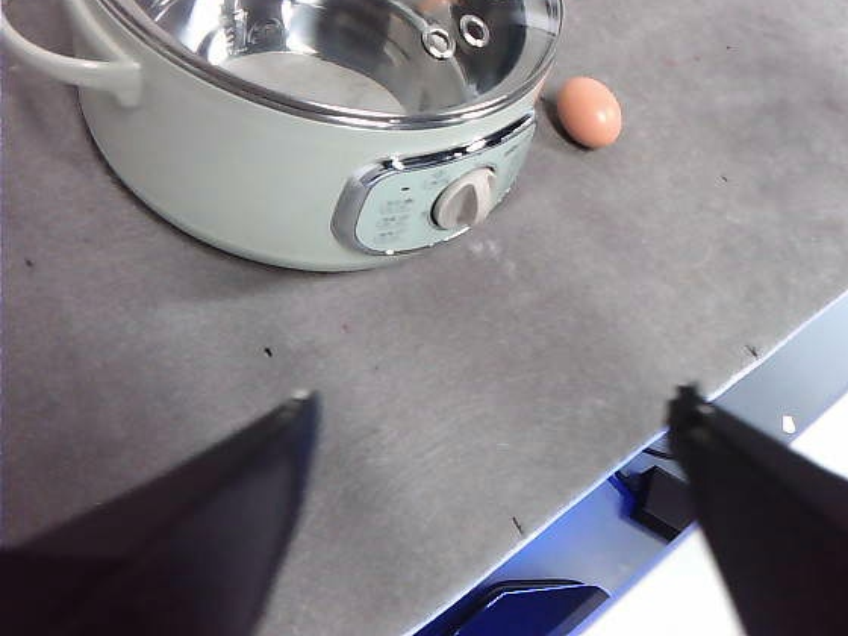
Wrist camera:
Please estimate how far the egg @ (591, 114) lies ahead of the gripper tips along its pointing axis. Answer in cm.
Around 41 centimeters

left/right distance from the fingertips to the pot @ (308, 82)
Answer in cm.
12 centimeters left

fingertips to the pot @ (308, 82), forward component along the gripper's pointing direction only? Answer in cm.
Around 36 centimeters

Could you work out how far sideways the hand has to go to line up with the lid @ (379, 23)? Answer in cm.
8 centimeters left

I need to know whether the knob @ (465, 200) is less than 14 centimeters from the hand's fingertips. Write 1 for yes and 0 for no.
0

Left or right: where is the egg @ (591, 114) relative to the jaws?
Right

